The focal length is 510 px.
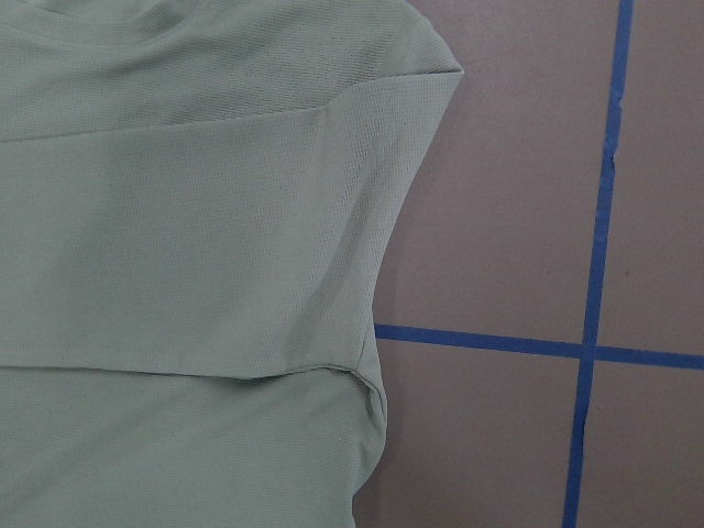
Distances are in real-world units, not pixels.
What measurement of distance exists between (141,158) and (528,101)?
262 mm

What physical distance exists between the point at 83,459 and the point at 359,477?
0.181m

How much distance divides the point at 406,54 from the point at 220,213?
0.164 metres

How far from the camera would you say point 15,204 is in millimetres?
328

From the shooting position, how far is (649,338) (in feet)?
1.147

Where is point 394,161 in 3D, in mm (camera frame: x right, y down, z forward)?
(28, -68, 342)

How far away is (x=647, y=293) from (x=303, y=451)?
0.258 metres

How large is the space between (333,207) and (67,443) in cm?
23.2

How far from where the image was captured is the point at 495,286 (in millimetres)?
346

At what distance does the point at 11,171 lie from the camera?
32.8cm

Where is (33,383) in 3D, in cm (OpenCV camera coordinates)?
(-20.7, 7.8, 32.8)

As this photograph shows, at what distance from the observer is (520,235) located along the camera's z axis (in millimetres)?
346

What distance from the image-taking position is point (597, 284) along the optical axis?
348 mm

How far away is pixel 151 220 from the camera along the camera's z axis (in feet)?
1.092

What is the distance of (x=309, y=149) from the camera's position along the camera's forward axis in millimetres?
340

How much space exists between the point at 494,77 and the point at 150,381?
307 mm

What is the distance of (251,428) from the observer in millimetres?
335

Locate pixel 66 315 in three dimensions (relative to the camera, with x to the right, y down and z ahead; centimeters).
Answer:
(-18.6, 3.4, 32.9)
